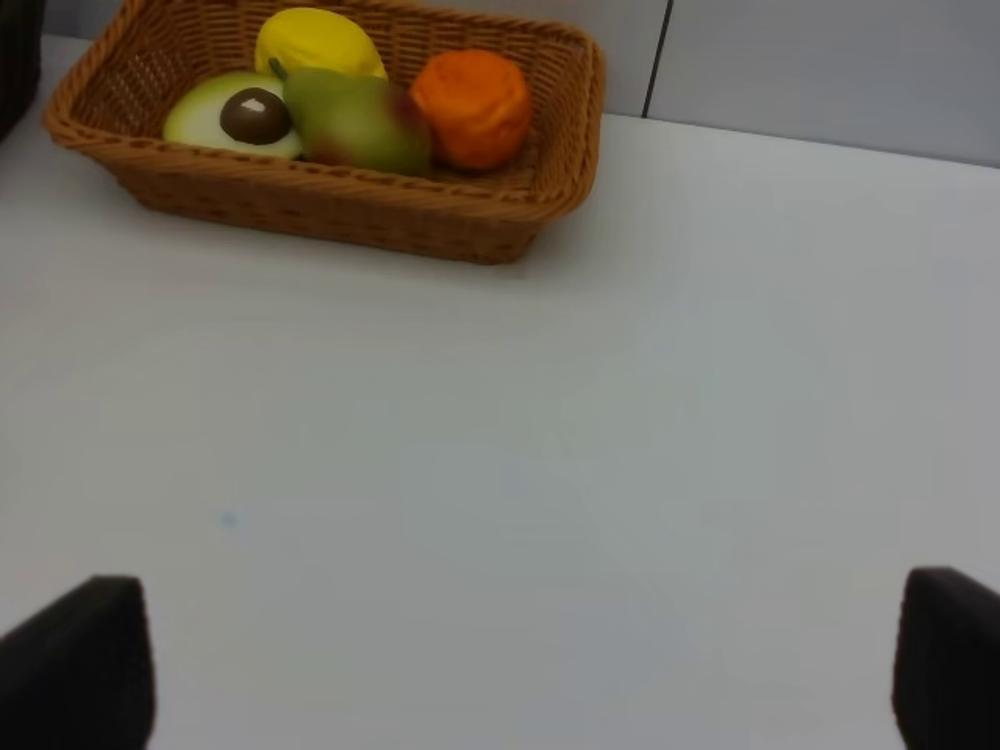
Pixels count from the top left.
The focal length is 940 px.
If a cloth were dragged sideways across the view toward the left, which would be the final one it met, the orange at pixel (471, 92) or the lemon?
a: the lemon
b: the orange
a
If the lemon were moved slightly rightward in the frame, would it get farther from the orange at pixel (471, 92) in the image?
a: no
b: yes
a
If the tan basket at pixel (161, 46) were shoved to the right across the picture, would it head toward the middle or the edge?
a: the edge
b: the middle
b
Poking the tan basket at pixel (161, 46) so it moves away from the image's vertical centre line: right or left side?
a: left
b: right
b
